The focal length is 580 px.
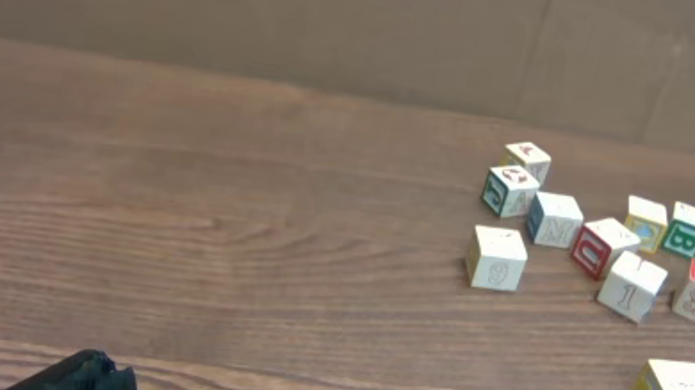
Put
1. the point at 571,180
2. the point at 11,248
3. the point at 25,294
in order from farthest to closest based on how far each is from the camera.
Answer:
the point at 571,180 → the point at 11,248 → the point at 25,294

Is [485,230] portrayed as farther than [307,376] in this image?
Yes

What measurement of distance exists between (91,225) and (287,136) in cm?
18.6

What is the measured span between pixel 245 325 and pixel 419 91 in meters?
0.367

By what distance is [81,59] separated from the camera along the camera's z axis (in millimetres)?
591

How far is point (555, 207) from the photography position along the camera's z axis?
0.411 meters

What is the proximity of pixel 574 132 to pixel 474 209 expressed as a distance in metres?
0.228

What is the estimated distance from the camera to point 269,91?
23.14 inches

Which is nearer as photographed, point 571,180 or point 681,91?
point 571,180

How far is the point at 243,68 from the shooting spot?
2.040 feet

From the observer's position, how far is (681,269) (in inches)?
16.44

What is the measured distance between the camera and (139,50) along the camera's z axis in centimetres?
62.3

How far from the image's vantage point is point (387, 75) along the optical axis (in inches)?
23.89

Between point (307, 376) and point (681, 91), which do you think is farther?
point (681, 91)

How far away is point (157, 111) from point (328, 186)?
0.179 meters

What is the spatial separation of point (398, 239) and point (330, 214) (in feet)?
0.173

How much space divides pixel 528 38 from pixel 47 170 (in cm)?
44.1

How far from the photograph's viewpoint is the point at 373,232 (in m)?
0.409

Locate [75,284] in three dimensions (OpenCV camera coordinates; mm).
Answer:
(-149, 49, 334)

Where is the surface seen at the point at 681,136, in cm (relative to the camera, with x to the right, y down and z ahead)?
(37.1, -6.5, 60.8)

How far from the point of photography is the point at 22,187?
40.1 centimetres

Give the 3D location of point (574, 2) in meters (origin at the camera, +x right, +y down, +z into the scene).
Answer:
(0.223, -0.189, 0.545)

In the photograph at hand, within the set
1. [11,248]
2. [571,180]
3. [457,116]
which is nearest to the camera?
[11,248]
